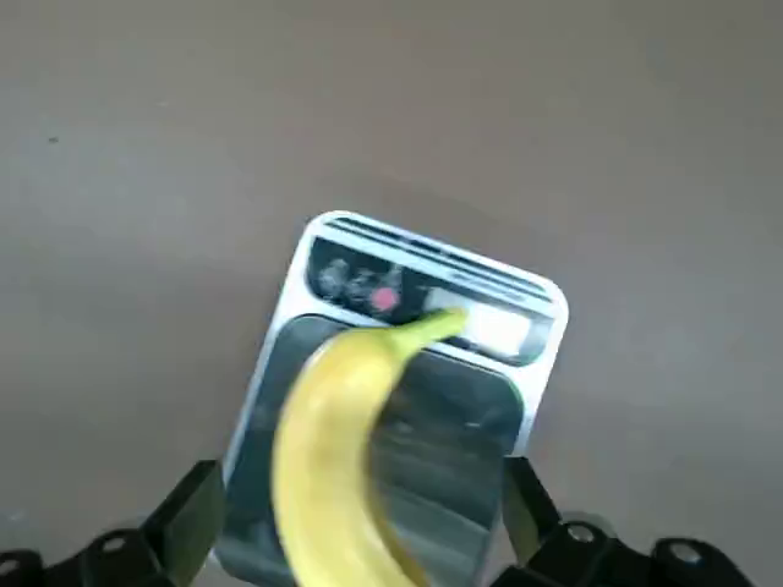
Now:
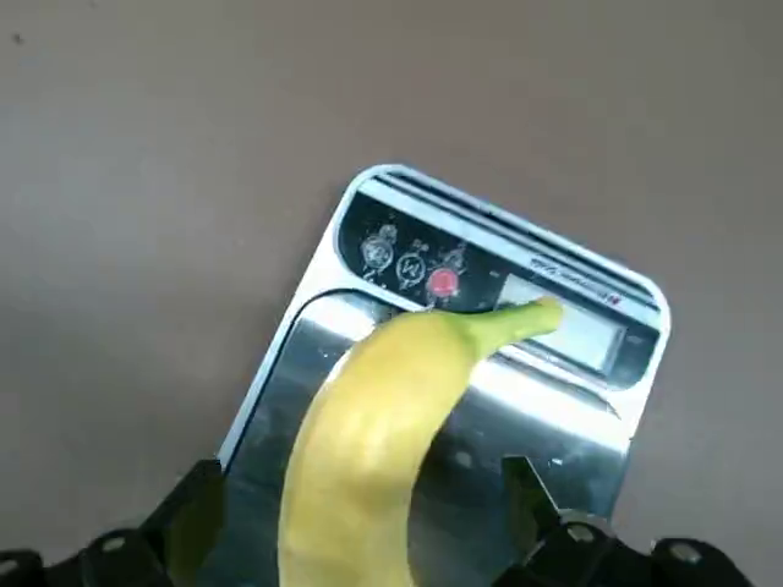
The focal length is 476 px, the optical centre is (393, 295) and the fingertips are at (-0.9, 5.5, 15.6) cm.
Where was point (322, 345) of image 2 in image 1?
[296, 352]
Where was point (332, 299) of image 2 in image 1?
[300, 320]
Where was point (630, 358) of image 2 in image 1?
[532, 341]
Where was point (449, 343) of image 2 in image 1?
[374, 351]
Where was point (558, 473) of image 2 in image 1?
[476, 434]
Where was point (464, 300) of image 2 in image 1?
[400, 309]
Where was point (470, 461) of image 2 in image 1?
[408, 427]
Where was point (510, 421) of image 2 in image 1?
[436, 397]
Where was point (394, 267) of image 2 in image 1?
[346, 290]
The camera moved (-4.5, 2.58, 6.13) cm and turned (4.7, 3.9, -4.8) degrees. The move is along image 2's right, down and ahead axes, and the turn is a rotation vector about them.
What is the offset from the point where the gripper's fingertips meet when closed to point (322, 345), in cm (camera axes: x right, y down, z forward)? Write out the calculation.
Match in image 1: (296, 352)
Lens distortion: small
With the camera's turn undone = (296, 352) rotated by (-4.7, -3.9, 4.8) degrees = (254, 383)
Shift in x = 254 - 322 = -68 px
Pixels from centre = 254 - 393 = -139 px
Depth = (focal length * move right - pixels from centre * move ahead) / shift = (476 * (-4.5) - (-139) * 6.13) / (-68) = (-2142 - (-852.07)) / (-68) = -1289.93 / (-68) = 19.0 cm
Right of the camera = (x - centre x) * depth / focal length = (322 - 393) * 19.0 / 476 = -2.8 cm
Down from the camera = (y - centre y) * depth / focal length = (345 - 295) * 19.0 / 476 = 2.0 cm
Offset = (right, down, depth) - fingertips = (-2.8, 2.0, 19.0) - (-0.9, 5.5, 15.6) = (-1.9, -3.5, 3.4) cm
Is that point where the fingertips would close? no
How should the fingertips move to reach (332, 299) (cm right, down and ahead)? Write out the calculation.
Match in image 1: (300, 320)
Lens distortion: small
With the camera's turn undone = (300, 320) rotated by (-4.7, -3.9, 4.8) degrees = (262, 351)
Shift in x = 262 - 332 = -70 px
Pixels from centre = 262 - 393 = -131 px
Depth = (focal length * move right - pixels from centre * move ahead) / shift = (476 * (-4.5) - (-131) * 6.13) / (-70) = (-2142 - (-803.03)) / (-70) = -1338.97 / (-70) = 19.1 cm
Right of the camera = (x - centre x) * depth / focal length = (332 - 393) * 19.1 / 476 = -2.4 cm
Down from the camera = (y - centre y) * depth / focal length = (299 - 295) * 19.1 / 476 = 0.2 cm
Offset = (right, down, depth) - fingertips = (-2.4, 0.2, 19.1) - (-0.9, 5.5, 15.6) = (-1.5, -5.3, 3.5) cm
Is that point where the fingertips would close? no
